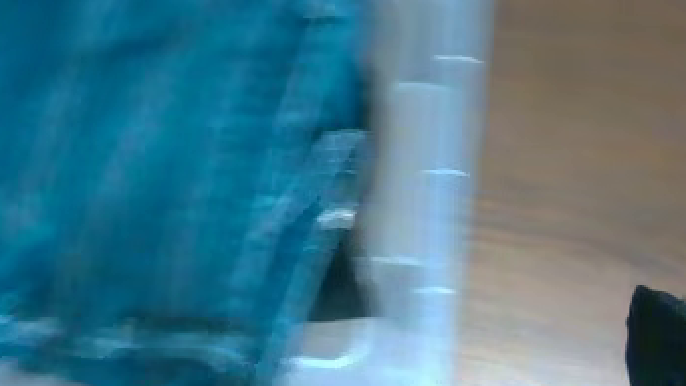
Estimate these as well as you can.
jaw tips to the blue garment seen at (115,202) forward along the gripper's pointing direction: 18.5 centimeters
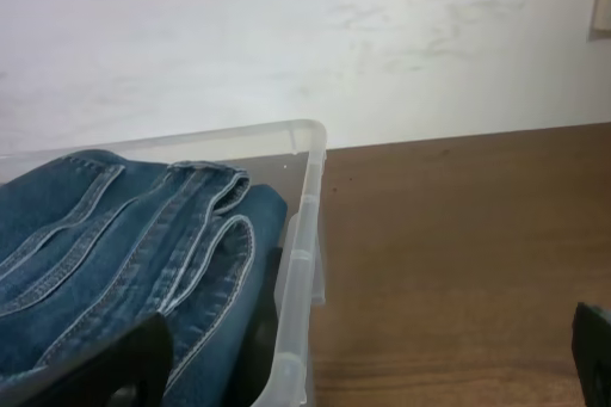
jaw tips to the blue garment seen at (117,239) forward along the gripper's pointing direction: 13.6 centimeters
